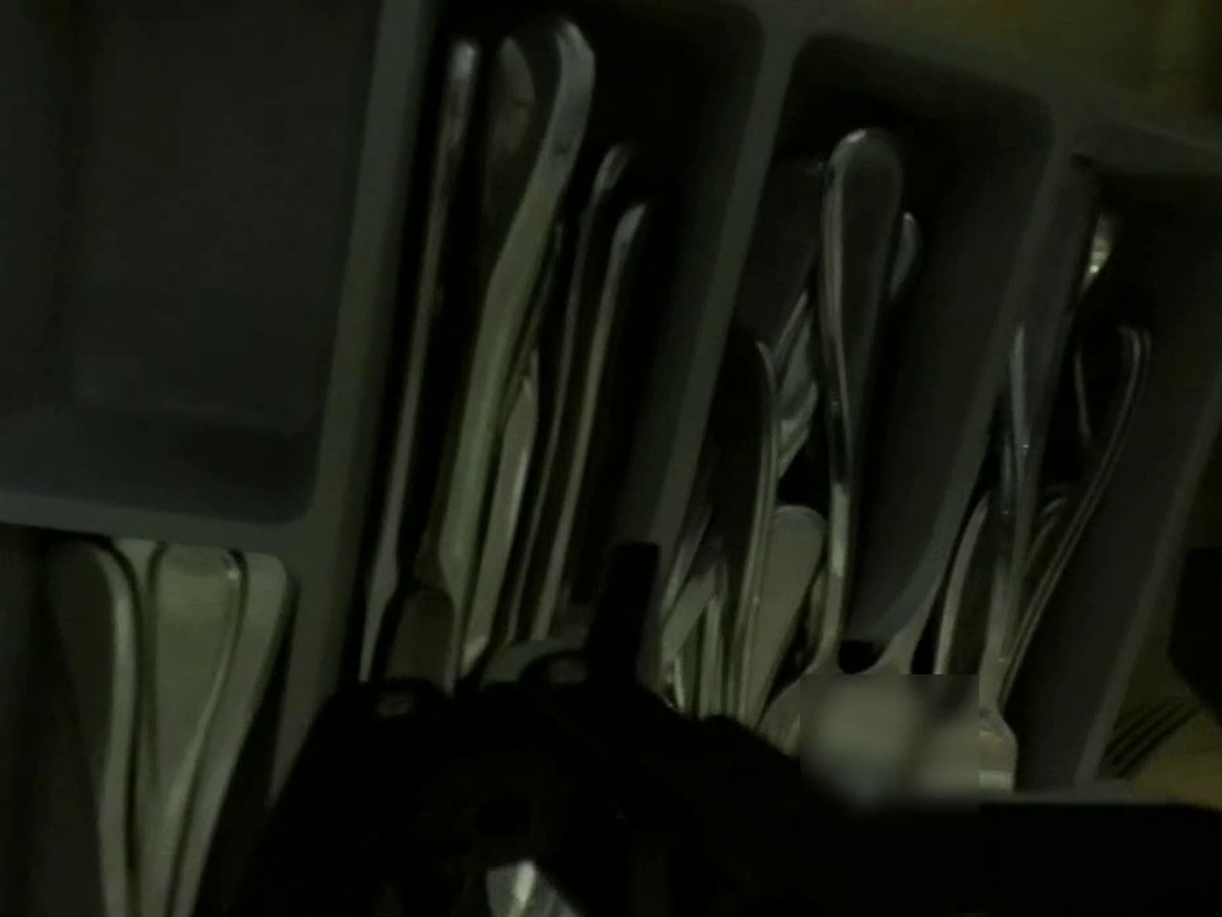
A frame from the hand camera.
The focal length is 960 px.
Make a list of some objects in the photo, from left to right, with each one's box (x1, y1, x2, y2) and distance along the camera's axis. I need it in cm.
- silver spoon: [425, 18, 595, 611], 18.2 cm
- silver spoon: [734, 505, 826, 725], 22.8 cm
- silver spoon: [813, 130, 903, 668], 21.7 cm

